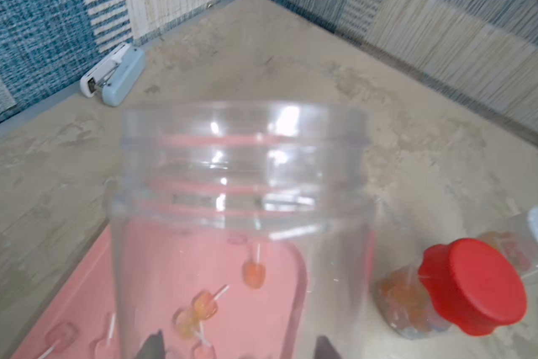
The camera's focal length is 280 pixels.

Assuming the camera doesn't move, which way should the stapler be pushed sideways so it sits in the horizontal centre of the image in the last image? right
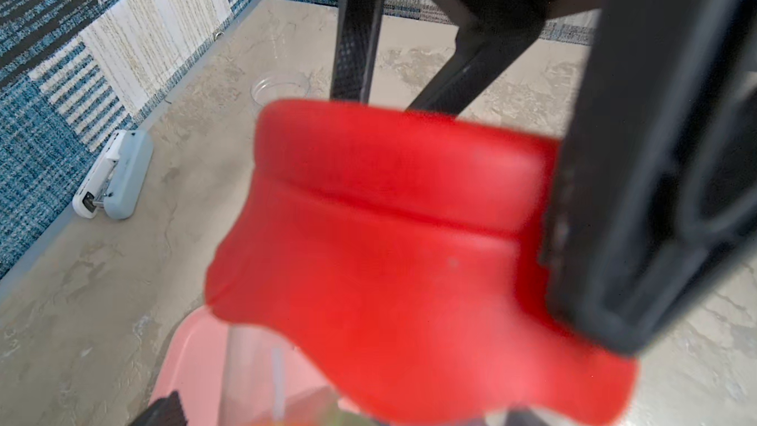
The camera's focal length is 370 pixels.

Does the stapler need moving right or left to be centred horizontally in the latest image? right
